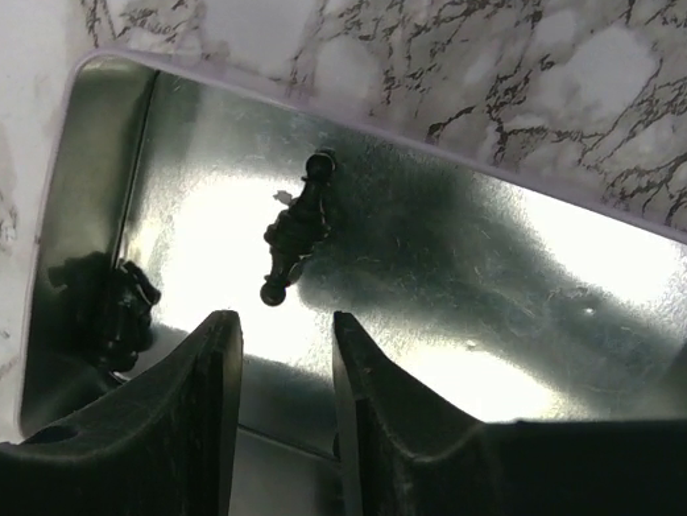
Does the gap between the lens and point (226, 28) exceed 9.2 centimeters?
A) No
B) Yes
B) Yes

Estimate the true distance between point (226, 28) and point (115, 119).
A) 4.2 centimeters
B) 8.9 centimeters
A) 4.2 centimeters

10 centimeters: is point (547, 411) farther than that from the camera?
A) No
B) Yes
B) Yes

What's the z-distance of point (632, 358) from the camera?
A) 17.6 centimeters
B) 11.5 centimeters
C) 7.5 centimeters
A) 17.6 centimeters

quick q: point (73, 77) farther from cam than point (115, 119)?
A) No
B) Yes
A) No

